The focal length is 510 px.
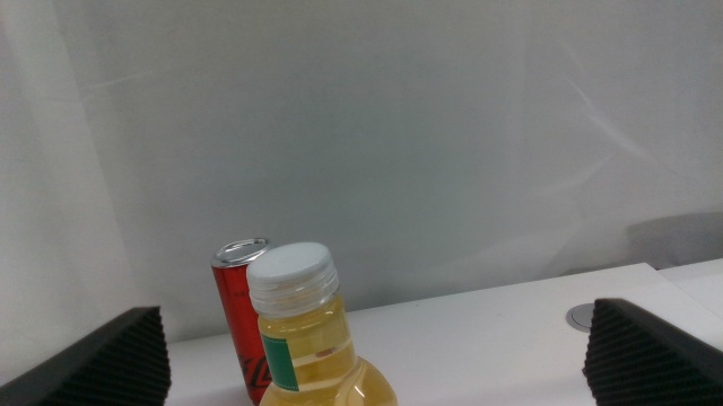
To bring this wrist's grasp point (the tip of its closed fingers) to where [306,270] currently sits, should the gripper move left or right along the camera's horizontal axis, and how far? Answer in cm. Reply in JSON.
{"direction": "left", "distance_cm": 2.8}

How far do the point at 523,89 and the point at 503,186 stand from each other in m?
0.11

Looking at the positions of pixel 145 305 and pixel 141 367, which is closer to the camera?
pixel 141 367

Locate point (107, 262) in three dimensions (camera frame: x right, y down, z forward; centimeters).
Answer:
(-29.0, 6.7, 60.5)

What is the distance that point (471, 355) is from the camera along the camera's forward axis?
0.48 m

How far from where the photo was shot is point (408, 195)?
0.60 m

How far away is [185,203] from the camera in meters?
0.59

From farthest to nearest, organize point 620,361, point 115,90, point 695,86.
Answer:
1. point 695,86
2. point 115,90
3. point 620,361

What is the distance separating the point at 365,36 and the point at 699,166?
43.7 cm

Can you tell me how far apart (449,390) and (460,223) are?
22.8 centimetres

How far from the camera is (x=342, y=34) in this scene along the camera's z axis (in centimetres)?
54.5

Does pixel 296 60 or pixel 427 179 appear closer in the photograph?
pixel 296 60

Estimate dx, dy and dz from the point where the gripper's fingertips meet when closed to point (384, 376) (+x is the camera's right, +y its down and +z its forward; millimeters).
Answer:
(21, 127, 357)

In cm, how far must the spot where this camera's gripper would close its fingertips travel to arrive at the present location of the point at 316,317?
10.3

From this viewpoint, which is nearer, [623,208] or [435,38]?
[435,38]

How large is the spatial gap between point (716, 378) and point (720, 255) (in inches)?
28.15

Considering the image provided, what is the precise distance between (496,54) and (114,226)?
0.47m

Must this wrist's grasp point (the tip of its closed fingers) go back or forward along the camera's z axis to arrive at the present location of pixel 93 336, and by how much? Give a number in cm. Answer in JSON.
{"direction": "back", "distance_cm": 1.9}

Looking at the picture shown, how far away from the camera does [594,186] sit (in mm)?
620

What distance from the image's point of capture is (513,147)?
0.60 metres

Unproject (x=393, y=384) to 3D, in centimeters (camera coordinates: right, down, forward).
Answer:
(3.6, 16.2, 46.3)

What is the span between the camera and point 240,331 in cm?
44.3

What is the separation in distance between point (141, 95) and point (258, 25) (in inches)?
5.78

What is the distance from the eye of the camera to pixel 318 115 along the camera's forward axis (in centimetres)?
56.9

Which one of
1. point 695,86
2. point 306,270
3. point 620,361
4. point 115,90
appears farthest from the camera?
point 695,86

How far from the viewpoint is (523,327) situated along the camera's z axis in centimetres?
51.8

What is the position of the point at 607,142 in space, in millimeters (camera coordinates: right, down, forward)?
(298, -74, 605)
